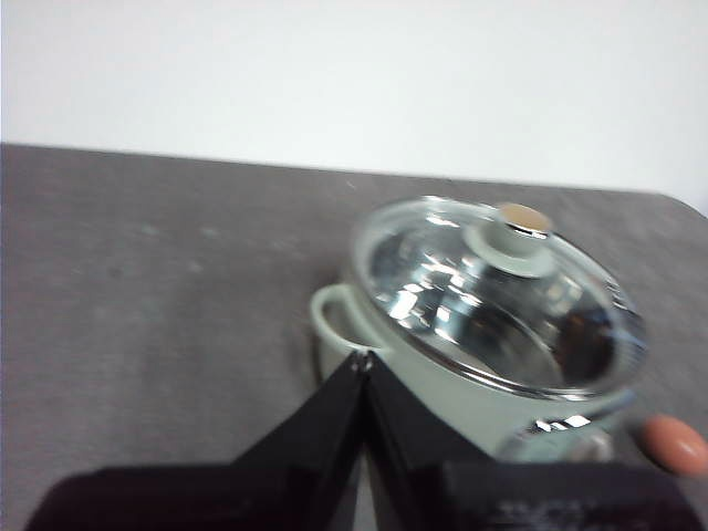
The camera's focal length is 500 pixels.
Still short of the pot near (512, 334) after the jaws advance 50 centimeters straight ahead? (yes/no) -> no
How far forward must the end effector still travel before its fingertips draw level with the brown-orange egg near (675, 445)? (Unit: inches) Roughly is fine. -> 10 inches
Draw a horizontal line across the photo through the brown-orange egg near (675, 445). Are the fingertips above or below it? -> above
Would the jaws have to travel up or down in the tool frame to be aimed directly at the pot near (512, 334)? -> down
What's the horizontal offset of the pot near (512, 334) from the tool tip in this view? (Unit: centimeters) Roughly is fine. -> right by 15 centimeters
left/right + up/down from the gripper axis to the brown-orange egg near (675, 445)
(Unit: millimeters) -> right by 278 millimeters, down by 234 millimeters
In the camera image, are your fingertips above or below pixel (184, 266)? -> below
